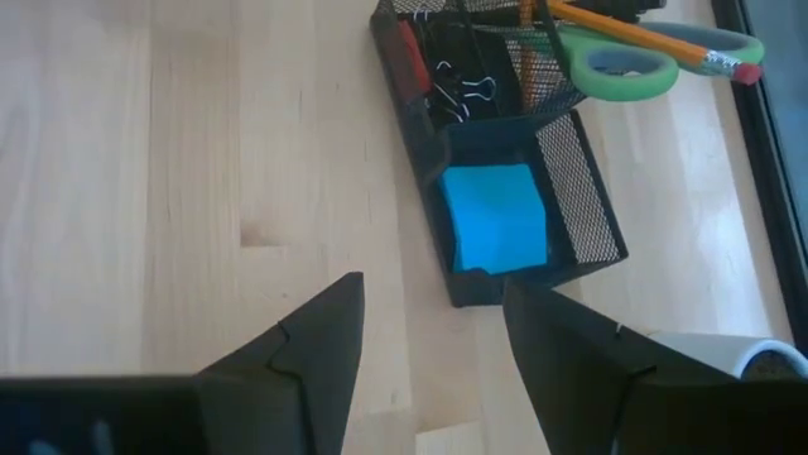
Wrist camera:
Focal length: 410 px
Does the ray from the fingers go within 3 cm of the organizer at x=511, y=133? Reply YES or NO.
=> NO.
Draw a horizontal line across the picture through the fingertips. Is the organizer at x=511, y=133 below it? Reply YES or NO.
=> NO.
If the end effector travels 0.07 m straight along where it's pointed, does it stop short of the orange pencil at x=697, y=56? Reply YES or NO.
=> YES.
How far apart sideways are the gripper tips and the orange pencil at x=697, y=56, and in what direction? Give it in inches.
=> right: 5
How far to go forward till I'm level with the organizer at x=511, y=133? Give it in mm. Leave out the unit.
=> 180
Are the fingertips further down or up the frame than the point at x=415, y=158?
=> Down.
